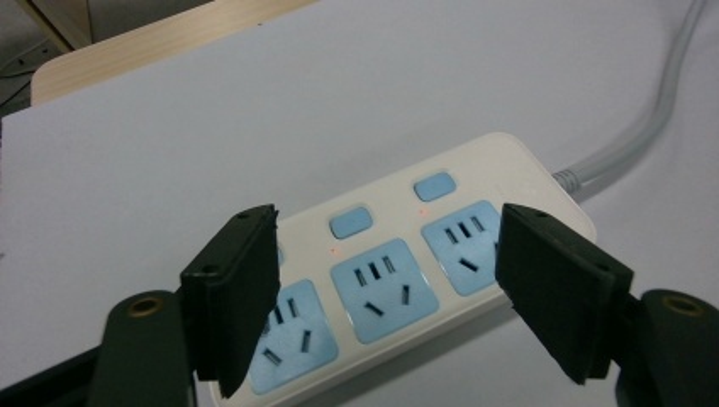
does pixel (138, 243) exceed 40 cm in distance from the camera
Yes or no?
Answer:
No.
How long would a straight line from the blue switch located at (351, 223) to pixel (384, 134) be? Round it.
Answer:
8 cm.
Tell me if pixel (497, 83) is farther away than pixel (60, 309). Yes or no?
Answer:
Yes.
